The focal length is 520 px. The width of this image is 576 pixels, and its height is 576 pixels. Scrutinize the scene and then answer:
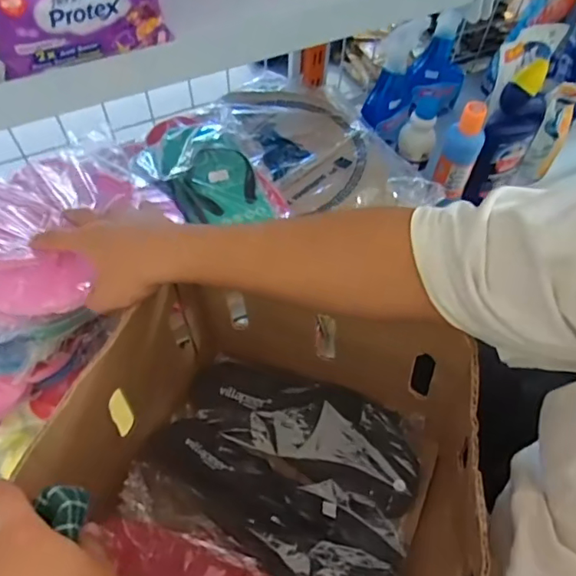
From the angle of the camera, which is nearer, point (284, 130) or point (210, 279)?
point (210, 279)

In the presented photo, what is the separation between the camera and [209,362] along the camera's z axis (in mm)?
597

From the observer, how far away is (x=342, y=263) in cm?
38.0

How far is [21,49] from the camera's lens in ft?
1.002

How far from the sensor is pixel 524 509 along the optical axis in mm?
333

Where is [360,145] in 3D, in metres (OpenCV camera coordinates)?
(0.094, -0.187, 0.668)

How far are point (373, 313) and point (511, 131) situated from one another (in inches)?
17.39

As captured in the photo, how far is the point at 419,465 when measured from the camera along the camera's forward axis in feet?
1.739

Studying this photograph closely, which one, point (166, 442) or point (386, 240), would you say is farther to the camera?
point (166, 442)

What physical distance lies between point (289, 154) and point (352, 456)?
368mm

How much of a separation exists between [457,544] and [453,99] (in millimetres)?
718

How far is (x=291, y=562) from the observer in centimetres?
43.7

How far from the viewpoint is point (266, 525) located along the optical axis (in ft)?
1.496

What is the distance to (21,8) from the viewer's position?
0.287m

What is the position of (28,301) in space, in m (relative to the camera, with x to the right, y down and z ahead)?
(-0.224, 0.010, 0.459)

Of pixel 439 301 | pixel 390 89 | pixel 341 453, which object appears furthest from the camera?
pixel 390 89

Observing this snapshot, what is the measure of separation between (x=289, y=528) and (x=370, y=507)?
0.286ft

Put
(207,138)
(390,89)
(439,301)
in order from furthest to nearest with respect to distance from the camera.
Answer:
(390,89) > (207,138) > (439,301)

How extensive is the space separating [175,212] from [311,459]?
0.939 ft

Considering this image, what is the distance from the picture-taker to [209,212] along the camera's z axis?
1.839 feet

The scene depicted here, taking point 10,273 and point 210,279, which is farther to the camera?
point 10,273

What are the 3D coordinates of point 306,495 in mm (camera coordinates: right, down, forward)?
(17, 188, 498)

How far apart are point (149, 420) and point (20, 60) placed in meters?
0.364
